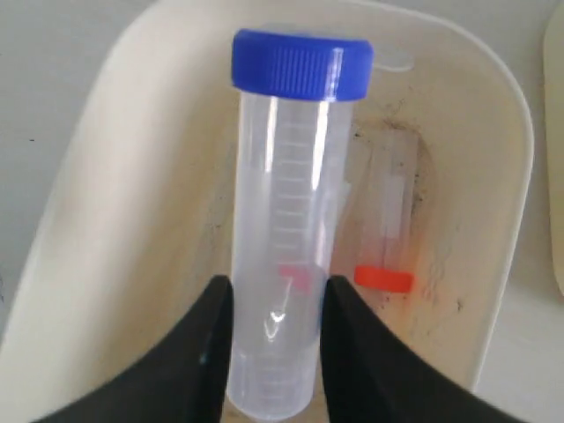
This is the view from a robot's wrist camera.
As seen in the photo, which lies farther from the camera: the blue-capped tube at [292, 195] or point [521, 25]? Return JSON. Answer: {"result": "point [521, 25]"}
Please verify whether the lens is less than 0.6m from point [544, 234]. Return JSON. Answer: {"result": true}
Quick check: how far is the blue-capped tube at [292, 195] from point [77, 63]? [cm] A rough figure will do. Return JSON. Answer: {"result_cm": 32}
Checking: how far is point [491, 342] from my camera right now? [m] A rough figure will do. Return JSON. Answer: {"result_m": 0.29}
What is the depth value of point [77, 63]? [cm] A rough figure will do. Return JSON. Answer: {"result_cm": 36}
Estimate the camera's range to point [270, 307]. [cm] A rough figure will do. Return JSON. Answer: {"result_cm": 12}
